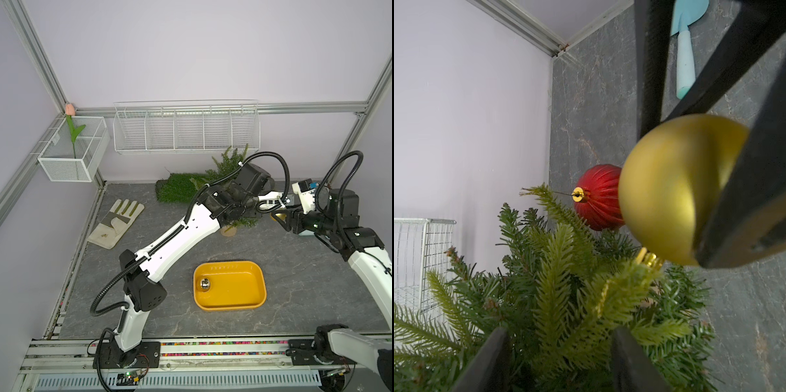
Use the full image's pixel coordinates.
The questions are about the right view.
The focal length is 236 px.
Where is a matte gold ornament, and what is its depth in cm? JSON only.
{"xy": [667, 189], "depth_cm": 7.8}
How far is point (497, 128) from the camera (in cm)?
54.7
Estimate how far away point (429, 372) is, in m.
0.130
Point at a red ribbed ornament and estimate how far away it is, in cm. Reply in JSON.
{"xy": [597, 203], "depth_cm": 19.4}
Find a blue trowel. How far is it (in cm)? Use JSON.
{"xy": [685, 55], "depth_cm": 35.6}
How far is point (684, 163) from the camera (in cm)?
7.6
